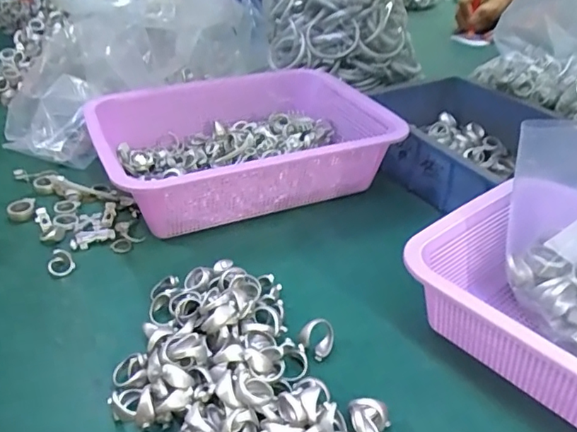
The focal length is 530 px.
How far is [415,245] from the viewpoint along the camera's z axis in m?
0.394

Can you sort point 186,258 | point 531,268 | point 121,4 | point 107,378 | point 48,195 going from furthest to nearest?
point 121,4
point 48,195
point 186,258
point 531,268
point 107,378

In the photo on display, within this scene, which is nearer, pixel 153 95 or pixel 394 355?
pixel 394 355

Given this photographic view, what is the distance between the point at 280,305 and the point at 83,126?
1.097 feet

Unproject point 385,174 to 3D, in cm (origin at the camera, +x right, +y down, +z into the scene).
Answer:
(11.2, -4.9, 62.2)

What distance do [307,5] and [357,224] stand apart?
1.189 feet

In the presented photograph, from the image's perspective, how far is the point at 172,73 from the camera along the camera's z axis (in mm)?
680

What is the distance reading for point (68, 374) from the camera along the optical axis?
0.373 m

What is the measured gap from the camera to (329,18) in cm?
72.8

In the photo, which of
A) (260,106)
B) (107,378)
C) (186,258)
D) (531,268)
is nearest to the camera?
(107,378)

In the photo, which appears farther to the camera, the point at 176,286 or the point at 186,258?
the point at 186,258

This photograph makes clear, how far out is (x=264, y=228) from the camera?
1.737 ft

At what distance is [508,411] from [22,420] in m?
0.329

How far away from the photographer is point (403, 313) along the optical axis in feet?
1.438

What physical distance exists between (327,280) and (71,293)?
0.219 meters

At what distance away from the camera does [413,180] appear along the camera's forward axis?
0.589 meters

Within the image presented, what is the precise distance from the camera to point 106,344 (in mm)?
396

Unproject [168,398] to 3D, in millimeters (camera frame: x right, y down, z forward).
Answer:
(-75, 115, 330)

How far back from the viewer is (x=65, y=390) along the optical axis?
362mm

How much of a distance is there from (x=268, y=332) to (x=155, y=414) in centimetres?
9.9

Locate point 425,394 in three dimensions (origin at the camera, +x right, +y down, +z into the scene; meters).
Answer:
(0.096, 0.125, 0.379)

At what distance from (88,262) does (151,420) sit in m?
0.191
